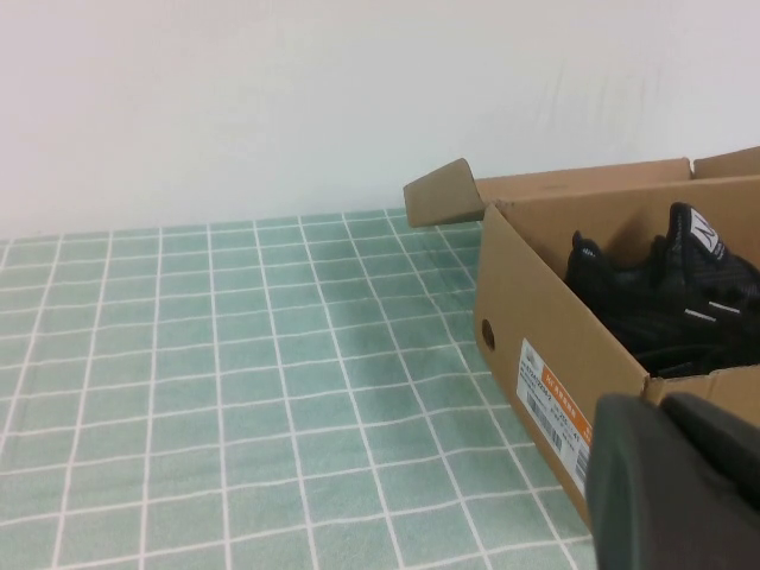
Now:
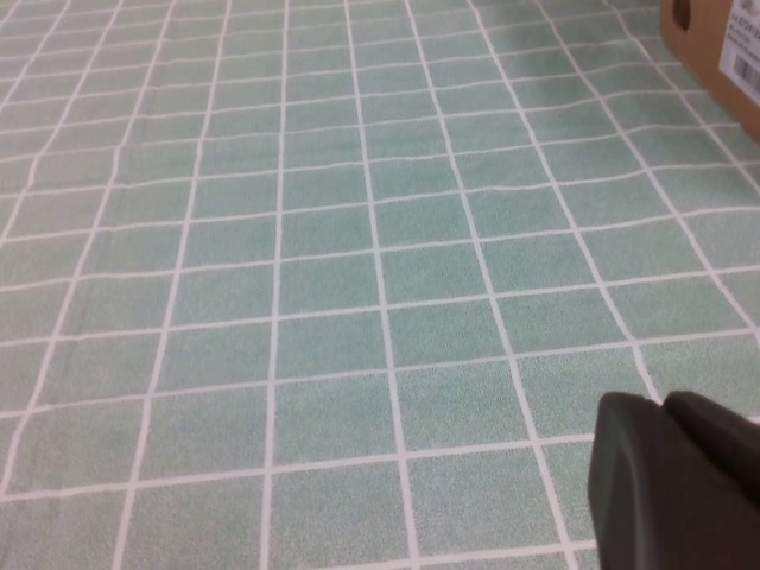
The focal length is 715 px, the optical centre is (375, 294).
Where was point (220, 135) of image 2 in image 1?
[88, 459]
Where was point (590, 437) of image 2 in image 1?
out of view
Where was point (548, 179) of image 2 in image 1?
[382, 509]
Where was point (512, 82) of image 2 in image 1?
[355, 392]
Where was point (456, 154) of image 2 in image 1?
[305, 479]
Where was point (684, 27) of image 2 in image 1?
[491, 347]
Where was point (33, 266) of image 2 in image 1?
out of view
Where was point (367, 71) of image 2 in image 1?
[229, 376]
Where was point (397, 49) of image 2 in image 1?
[257, 349]
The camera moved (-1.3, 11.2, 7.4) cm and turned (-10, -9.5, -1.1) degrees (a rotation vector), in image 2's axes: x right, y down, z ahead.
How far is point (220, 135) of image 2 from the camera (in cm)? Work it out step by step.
In image 1: (88, 459)
Lens distortion: small
Corrected for the turn = (88, 459) rotated by (10, 9.5, 1.1) degrees = (222, 322)
Shift in y = 322 - 135 = 187 px
Pixels from centre = 322 - 294 = 28 px
Depth = (focal length * move down - pixels from centre * move ahead) / shift = (715 * 11.2 - 28 * 7.4) / 187 = (8008 - 207.2) / 187 = 7800.8 / 187 = 41.7 cm
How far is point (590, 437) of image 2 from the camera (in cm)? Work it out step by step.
In image 1: out of view, so can't triangulate
Depth by eye: about 24.7 cm
